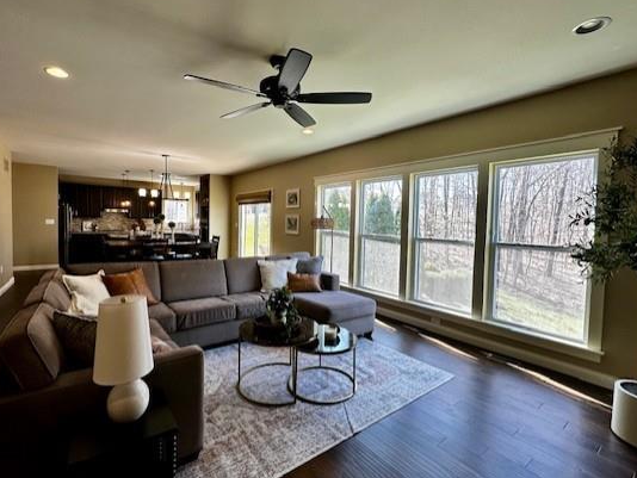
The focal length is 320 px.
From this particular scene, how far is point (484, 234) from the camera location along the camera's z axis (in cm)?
367

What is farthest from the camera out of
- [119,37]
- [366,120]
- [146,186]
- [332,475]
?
[146,186]

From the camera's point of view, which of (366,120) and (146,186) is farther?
(146,186)

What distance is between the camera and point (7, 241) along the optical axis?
5.67m

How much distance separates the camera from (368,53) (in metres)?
2.41

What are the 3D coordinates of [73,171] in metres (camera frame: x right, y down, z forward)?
(-6.91, -1.92, 8.55)

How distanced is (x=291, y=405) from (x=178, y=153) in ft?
17.6

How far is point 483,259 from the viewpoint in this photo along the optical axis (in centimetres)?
369

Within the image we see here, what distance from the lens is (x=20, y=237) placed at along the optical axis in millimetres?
7430

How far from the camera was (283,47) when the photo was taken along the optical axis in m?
2.31

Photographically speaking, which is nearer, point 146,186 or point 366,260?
point 366,260

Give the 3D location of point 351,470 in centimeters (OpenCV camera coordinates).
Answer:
(18, 132, 184)

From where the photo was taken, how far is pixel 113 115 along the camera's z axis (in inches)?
149

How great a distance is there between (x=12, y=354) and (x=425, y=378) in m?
2.90

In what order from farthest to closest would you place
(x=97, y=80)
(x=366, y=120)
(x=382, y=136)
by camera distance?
1. (x=382, y=136)
2. (x=366, y=120)
3. (x=97, y=80)

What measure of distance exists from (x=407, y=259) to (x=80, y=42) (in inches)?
163

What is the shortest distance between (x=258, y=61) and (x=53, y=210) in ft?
27.2

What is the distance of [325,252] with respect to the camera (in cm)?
599

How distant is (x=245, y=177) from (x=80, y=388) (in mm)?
7374

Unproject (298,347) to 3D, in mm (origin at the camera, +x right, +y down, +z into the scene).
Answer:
(-159, 843, 2476)

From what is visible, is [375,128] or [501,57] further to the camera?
[375,128]

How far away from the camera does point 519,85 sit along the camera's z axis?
301 cm

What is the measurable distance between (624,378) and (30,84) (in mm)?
6012
